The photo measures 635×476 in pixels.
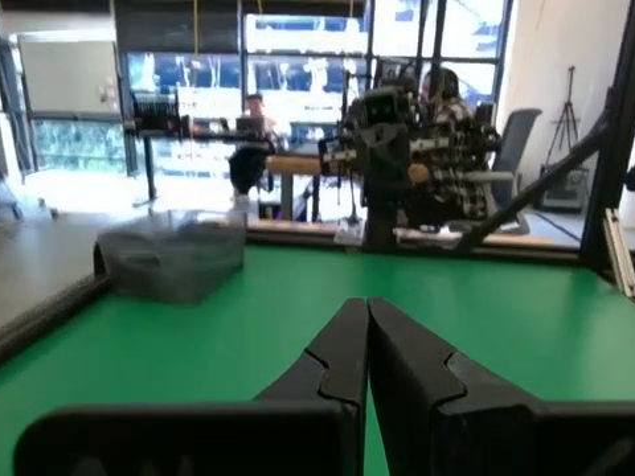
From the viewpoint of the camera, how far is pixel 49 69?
420.3cm

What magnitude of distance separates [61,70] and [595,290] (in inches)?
193.65

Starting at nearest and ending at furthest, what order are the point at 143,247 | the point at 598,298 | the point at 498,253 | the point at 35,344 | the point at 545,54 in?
the point at 35,344 → the point at 143,247 → the point at 598,298 → the point at 498,253 → the point at 545,54

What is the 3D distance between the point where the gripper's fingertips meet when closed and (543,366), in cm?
40.3

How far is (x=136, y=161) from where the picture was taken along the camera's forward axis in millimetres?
4401

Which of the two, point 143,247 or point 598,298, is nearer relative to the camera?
point 143,247

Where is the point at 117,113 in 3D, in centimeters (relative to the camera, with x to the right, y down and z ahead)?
(-199.1, -124.2, 428.8)

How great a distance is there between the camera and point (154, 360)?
0.425 meters

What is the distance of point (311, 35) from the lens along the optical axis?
13.372ft

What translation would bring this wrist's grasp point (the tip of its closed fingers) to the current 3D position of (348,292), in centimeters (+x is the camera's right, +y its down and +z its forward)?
(3.1, 5.6, 48.7)

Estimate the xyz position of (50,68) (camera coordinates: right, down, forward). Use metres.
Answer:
(-2.595, -1.654, 4.199)

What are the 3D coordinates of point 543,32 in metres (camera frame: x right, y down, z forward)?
(2.100, -1.914, 3.933)

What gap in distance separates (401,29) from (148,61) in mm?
2458

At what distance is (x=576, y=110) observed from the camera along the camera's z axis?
406.7cm

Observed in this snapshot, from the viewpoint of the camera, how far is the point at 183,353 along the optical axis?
1.442 feet

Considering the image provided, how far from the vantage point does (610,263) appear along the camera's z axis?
2.259ft

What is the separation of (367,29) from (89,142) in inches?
117.24

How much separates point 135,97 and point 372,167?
4.145m

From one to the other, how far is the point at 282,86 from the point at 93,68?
1.845 metres

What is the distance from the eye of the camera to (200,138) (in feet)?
13.528

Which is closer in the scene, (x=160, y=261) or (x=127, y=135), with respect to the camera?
(x=160, y=261)

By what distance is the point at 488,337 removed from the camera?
0.483m

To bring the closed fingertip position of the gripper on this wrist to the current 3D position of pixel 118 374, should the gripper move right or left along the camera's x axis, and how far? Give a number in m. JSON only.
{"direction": "left", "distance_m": 0.199}

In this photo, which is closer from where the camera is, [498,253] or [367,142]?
[367,142]

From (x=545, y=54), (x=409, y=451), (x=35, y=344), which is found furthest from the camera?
(x=545, y=54)

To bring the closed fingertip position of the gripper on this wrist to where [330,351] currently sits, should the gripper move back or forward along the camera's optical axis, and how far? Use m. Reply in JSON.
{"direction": "back", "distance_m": 0.035}

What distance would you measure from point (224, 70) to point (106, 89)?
1.179m
